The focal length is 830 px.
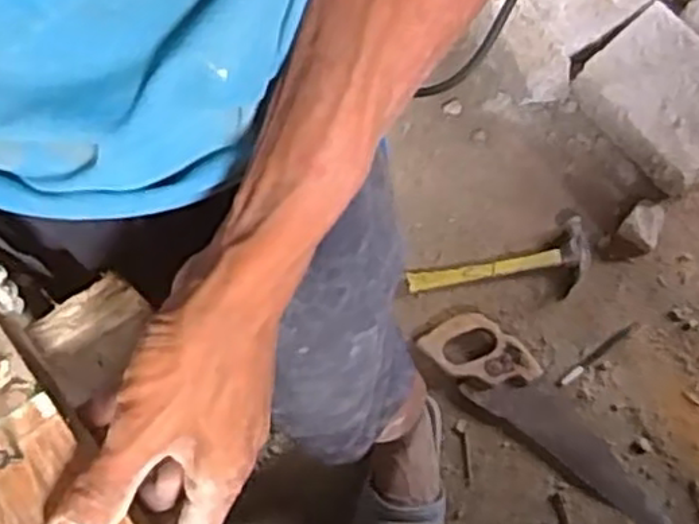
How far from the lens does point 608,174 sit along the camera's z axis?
1319 mm

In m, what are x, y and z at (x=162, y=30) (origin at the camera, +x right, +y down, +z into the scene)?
(-0.071, -0.088, 0.325)

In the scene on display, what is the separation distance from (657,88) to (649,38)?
108mm

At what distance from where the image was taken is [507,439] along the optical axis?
119.6cm

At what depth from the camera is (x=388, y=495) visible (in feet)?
3.68

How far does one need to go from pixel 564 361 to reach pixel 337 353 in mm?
748

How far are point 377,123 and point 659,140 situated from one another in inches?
40.84

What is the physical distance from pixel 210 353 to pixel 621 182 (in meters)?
1.10

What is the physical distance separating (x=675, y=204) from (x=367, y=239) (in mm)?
1009

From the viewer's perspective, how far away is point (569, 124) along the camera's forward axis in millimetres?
1362

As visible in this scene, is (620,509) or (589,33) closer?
(620,509)

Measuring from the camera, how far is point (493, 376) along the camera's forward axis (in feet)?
3.94

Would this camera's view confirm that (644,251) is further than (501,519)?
Yes

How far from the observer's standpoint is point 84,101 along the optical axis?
0.32m

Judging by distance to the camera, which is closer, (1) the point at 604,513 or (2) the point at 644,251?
(1) the point at 604,513

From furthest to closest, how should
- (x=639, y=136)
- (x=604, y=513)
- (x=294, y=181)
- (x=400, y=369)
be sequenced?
1. (x=639, y=136)
2. (x=604, y=513)
3. (x=400, y=369)
4. (x=294, y=181)

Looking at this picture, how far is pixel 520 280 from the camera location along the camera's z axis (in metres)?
1.28

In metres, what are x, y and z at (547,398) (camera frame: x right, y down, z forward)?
(0.292, 0.201, 1.212)

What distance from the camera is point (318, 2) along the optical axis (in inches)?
13.30

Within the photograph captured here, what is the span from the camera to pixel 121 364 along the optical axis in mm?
489

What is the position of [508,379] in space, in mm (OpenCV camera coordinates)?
(233, 172, 1208)

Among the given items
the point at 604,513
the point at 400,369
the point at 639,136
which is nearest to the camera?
the point at 400,369

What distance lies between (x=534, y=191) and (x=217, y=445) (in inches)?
40.39
